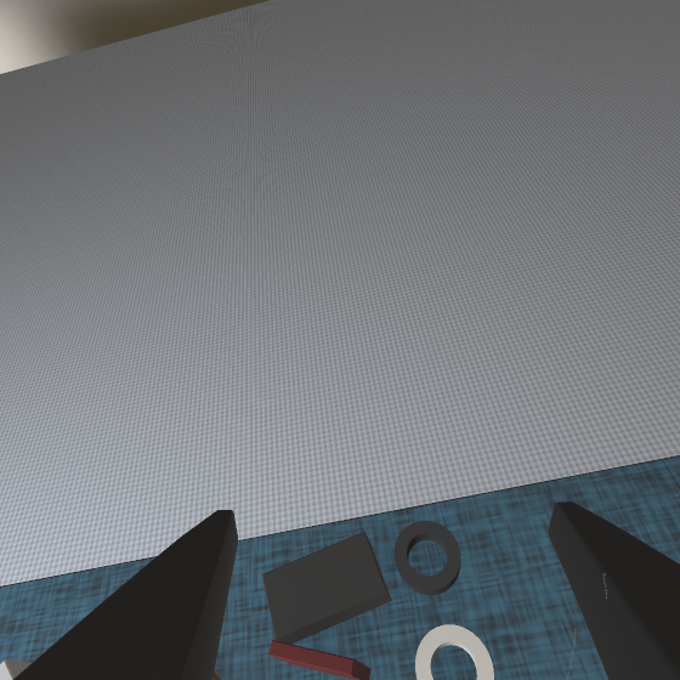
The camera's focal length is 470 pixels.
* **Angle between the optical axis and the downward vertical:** 40°
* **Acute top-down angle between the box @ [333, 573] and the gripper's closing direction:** 18°
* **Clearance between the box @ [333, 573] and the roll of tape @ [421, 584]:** 13 mm
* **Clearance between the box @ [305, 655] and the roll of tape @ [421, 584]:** 63 mm
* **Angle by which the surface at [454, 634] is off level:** 0°
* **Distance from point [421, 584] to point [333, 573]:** 69 mm
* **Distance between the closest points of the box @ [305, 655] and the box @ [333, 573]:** 7 mm
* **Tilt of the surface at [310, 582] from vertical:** 90°
